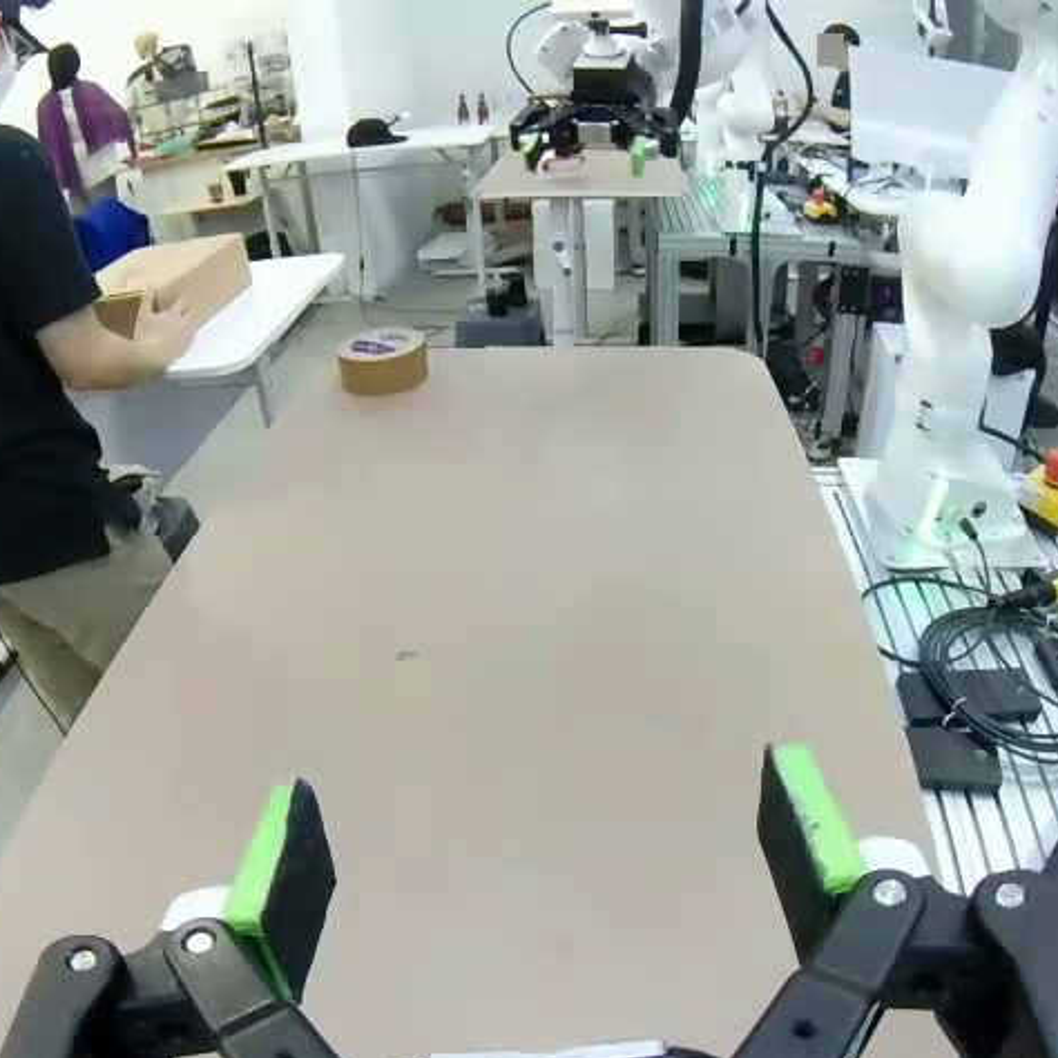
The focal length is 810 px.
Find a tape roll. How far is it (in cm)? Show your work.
Position in the image: (382, 360)
Opposite edges: (338, 361), (427, 361)
Size in the image = 427 − 338 = 89 px
Real size ≈ 11.0 cm
Depth = focal length × real size ÷ size in the image = 810 × 11.0 ÷ 89 = 100.1 cm
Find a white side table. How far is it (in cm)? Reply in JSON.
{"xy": [255, 324], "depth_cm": 129.2}
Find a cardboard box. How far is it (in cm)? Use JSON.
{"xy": [179, 277], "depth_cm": 123.3}
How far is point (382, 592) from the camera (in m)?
0.663
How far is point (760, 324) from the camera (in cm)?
223.8
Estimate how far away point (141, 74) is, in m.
4.071
